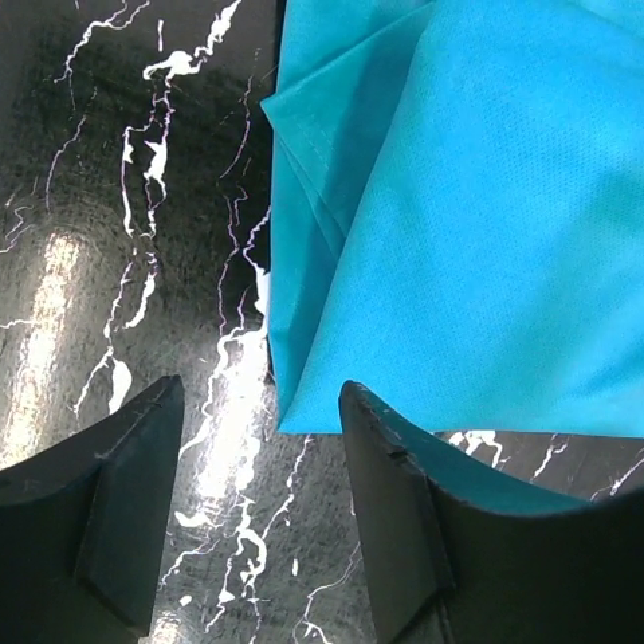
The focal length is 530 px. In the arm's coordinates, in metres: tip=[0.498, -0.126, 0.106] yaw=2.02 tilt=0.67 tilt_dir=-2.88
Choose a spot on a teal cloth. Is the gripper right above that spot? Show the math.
Teal cloth: at (483, 234)
Where the gripper would land: (235, 326)
Gap right in the image ≈ 0.080 m
Gap up in the image ≈ 0.044 m
Image right, in the arm's axes = (cos(yaw), sin(yaw)) = (cos(2.02), sin(2.02)) = (-0.434, 0.901)
Image up, in the arm's axes = (-sin(yaw), cos(yaw)) = (-0.901, -0.434)
Move = gap right × image right + gap up × image up = 0.080 × (-0.434, 0.901) + 0.044 × (-0.901, -0.434) = (-0.074, 0.053) m
Target = tip + move = (0.498, -0.126) + (-0.074, 0.053) = (0.424, -0.073) m
Distance to move = √((-0.074)² + 0.053²) = 0.091 m
Lined up (within 0.02 m)? 0.091 ≥ 0.02, so no
